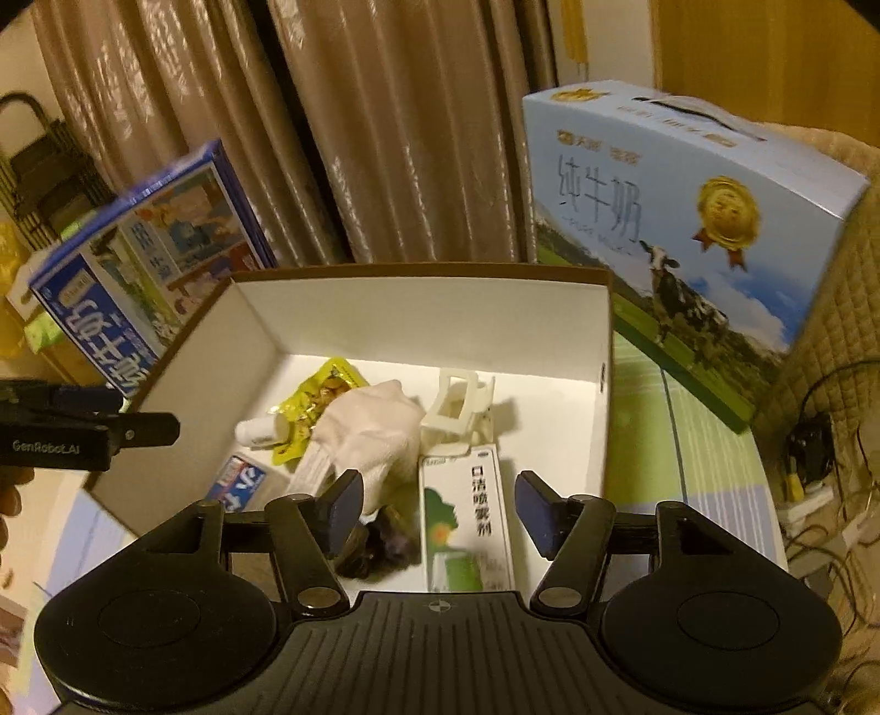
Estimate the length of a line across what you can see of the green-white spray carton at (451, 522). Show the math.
Physical size ~ 5.4 cm
Edges: (422, 527), (505, 515)
Size in pixels = sqrt((505 - 422)**2 + (527 - 515)**2) = 84 px
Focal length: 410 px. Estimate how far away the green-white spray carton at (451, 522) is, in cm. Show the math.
Depth = focal length * physical size / size in pixels = 410 * 5.4 / 84 = 26.4 cm
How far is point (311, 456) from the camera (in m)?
0.297
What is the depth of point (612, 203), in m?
0.279
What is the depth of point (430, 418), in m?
0.287
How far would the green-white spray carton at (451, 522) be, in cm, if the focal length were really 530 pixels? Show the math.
Depth = focal length * physical size / size in pixels = 530 * 5.4 / 84 = 34.1 cm
